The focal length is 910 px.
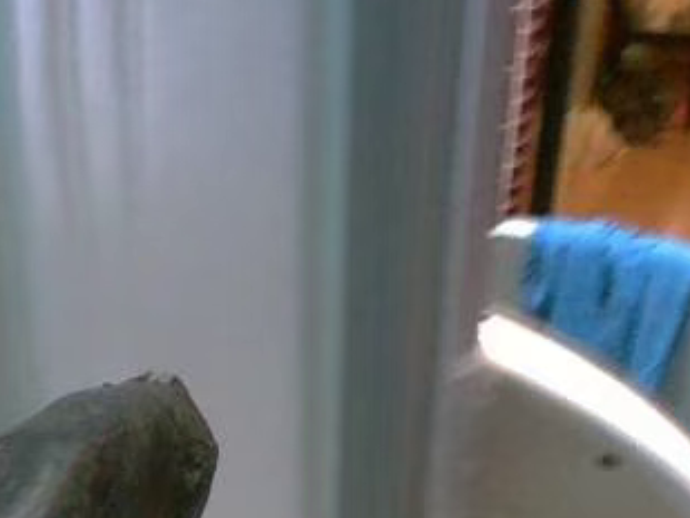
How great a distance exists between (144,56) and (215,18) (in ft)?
0.057

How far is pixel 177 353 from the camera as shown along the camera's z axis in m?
0.229

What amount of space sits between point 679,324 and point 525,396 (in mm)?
405

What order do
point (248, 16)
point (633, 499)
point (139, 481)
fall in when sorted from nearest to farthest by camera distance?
point (139, 481)
point (248, 16)
point (633, 499)

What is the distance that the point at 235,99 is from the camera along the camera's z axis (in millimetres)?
207

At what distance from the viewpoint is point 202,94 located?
8.09 inches

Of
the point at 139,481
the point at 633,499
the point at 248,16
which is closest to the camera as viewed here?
the point at 139,481

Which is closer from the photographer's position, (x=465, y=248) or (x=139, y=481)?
(x=139, y=481)

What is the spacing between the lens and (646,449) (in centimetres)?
33.2

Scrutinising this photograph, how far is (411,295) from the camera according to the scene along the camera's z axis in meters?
0.227

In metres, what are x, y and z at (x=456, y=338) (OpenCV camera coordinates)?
(0.029, 0.021, 0.235)

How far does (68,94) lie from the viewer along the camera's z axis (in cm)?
20.7

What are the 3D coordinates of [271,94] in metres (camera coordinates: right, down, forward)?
(-0.016, -0.036, 0.208)

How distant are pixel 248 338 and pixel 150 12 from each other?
0.079 metres

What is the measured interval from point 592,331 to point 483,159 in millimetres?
558

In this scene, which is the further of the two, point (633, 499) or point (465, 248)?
point (633, 499)

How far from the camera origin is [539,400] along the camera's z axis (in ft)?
1.145

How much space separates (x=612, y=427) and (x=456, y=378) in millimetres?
126

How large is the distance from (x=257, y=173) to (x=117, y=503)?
14.2 centimetres

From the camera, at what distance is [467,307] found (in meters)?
0.234

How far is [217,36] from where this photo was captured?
0.201 m

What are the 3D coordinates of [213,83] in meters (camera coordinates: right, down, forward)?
(-0.029, -0.038, 0.205)

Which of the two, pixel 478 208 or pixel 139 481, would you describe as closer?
pixel 139 481
